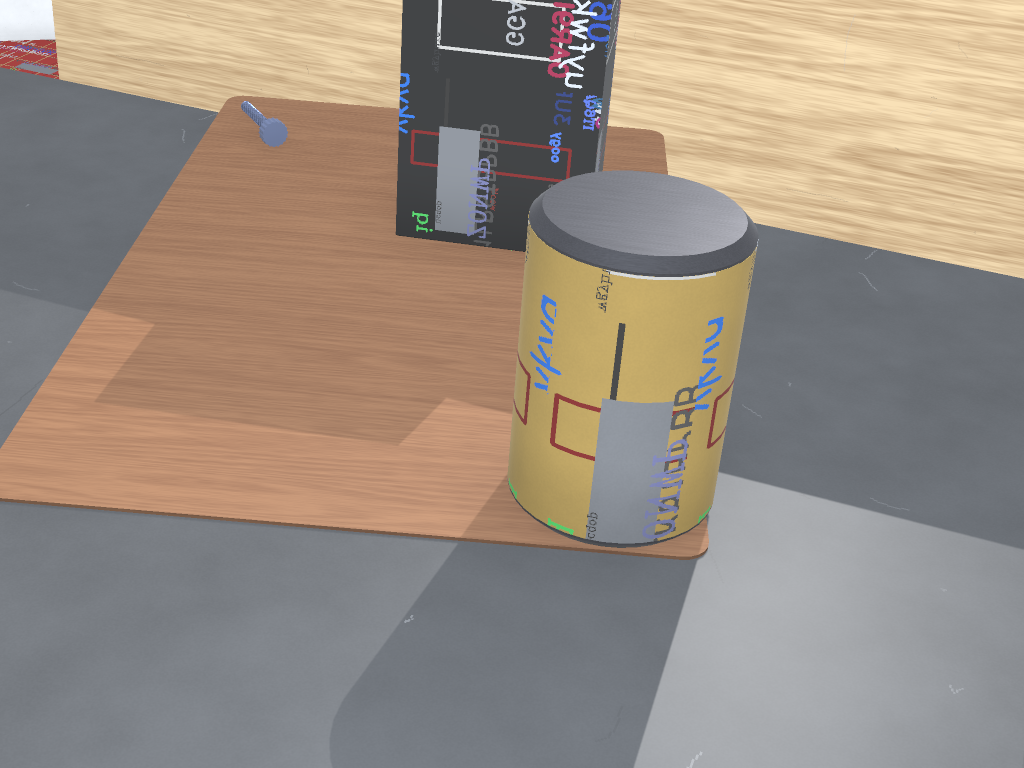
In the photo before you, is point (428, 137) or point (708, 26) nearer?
point (428, 137)

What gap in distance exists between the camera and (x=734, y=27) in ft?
3.323

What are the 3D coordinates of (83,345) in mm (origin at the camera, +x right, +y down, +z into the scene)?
(-173, -16, 578)

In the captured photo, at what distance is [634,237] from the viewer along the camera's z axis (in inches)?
17.37

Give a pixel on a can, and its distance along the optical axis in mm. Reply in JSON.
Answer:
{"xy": [627, 354], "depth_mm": 444}

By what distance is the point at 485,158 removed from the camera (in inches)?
25.95

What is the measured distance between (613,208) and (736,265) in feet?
0.148

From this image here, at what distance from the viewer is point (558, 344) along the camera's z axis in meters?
0.454

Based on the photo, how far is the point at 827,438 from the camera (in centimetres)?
55.9

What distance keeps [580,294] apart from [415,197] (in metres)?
0.251

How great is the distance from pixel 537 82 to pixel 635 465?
23.7cm

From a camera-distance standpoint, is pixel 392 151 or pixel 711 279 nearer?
pixel 711 279

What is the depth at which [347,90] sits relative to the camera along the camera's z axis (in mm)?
1144

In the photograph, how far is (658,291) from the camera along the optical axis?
0.432 metres

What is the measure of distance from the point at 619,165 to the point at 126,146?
26.4 centimetres

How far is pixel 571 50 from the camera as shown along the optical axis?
2.059 feet

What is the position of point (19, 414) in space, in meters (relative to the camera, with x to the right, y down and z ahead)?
(-0.184, 0.011, 0.535)

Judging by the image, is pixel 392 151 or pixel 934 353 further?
pixel 392 151
